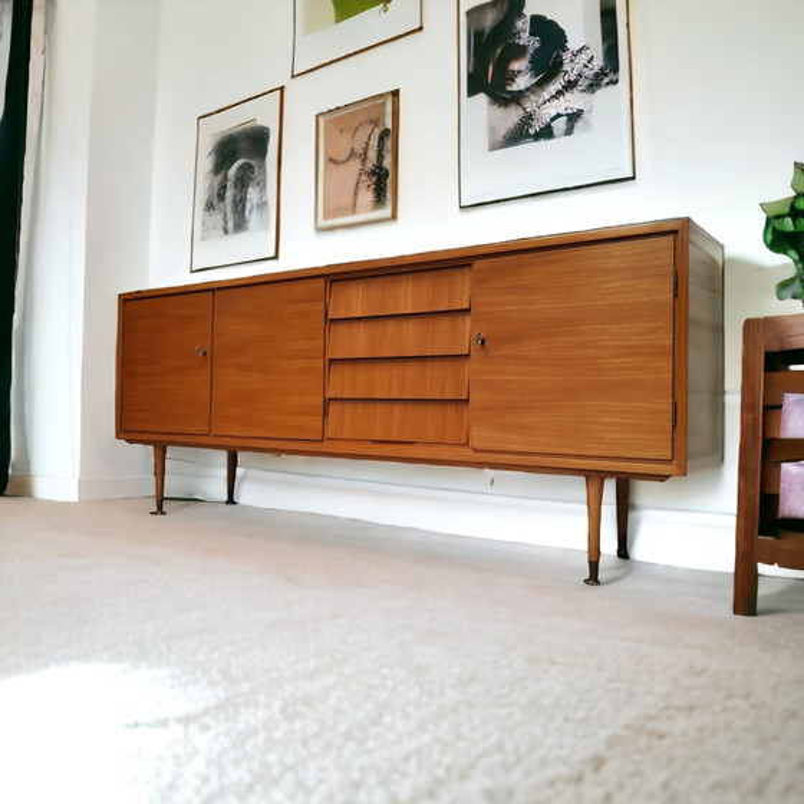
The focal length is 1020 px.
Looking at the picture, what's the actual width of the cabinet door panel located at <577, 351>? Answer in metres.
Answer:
Approximately 0.62 metres.
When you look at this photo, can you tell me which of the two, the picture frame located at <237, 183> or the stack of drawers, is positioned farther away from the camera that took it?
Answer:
The picture frame.
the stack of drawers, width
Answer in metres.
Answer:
Approximately 0.49 metres.
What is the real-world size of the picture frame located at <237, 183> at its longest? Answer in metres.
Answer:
Approximately 0.69 metres.
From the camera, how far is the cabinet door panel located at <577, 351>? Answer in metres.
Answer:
Approximately 2.63 metres.
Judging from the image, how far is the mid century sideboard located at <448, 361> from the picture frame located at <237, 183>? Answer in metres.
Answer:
Approximately 1.70 metres.
